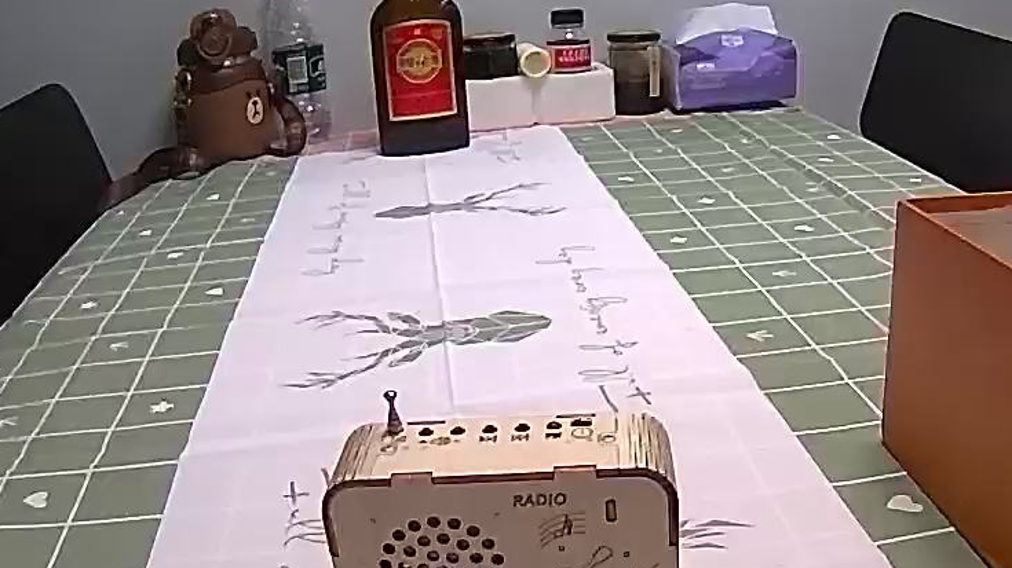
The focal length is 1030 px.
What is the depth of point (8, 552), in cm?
39.7
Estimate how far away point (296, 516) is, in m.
0.43
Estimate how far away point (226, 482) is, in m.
0.45
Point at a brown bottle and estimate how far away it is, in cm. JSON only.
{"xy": [419, 69], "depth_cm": 102.4}
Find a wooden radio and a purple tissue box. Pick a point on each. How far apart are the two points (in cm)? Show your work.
Wooden radio: at (526, 528), depth ≈ 32.6 cm
Purple tissue box: at (740, 69), depth ≈ 117.8 cm
Difference across the image ≈ 43.7 cm
Depth difference = 117.8 − 32.6 = 85.2 cm
Total distance = √(difference across the image² + depth difference²) = √(43.7² + 85.2²) = 95.8 cm
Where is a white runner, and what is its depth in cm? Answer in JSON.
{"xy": [488, 279], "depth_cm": 68.9}
